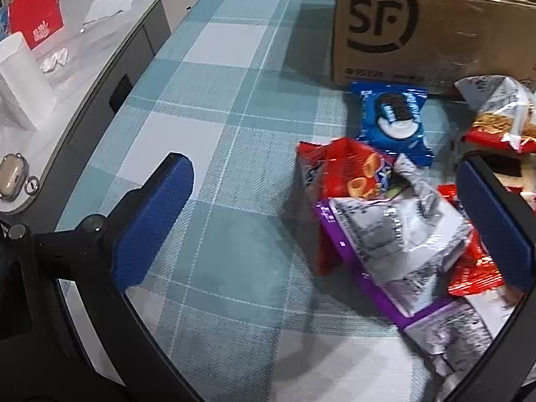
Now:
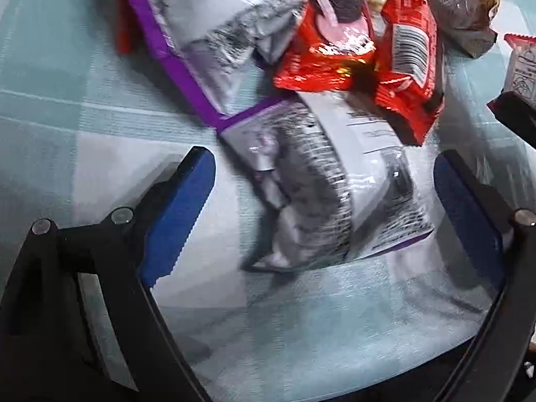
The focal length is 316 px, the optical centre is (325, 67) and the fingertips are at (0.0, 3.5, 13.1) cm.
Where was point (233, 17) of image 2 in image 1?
[425, 262]
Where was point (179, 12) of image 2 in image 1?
[382, 262]
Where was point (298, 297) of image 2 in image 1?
out of view
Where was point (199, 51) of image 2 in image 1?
[396, 284]
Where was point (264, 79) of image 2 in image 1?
[437, 284]
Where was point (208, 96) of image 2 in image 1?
[399, 308]
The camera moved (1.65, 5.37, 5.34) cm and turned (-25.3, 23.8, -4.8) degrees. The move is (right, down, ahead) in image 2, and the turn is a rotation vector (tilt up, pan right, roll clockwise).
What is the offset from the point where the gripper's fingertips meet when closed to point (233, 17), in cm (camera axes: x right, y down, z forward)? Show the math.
Same point in image 1: (425, 262)
Lens distortion: too large to triangulate
Depth by eye ≈ 12.1 cm
Right of the camera ≈ -3.7 cm
Down from the camera ≈ -2.0 cm
From the fingertips = (right, down, depth) − fingertips = (-3.7, -2.0, 12.1) − (0.0, 3.5, 13.1) = (-3.7, -5.5, -1.0) cm
Between the fingers? no
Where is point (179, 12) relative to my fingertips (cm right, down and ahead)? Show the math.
Same point in image 1: (382, 262)
Lens distortion: too large to triangulate
Depth by eye ≈ 11.5 cm
Right of the camera ≈ -5.8 cm
Down from the camera ≈ -2.2 cm
From the fingertips = (right, down, depth) − fingertips = (-5.8, -2.2, 11.5) − (0.0, 3.5, 13.1) = (-5.8, -5.7, -1.6) cm
Between the fingers? no
